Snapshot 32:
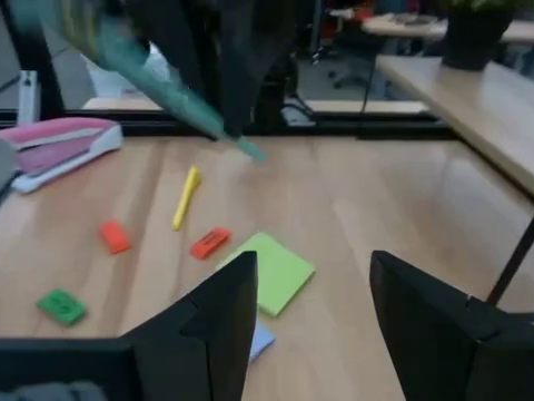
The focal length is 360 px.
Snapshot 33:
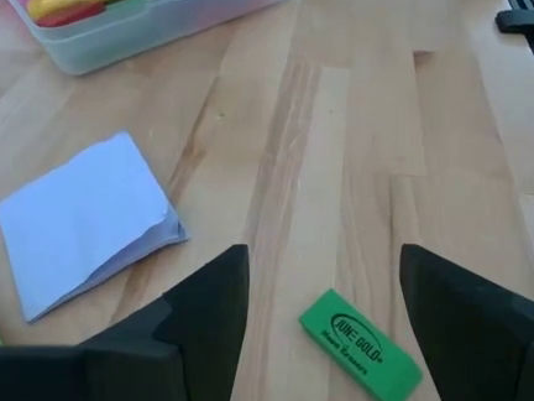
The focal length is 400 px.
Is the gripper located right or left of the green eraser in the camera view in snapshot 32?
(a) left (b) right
b
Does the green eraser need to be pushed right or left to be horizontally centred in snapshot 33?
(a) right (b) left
b
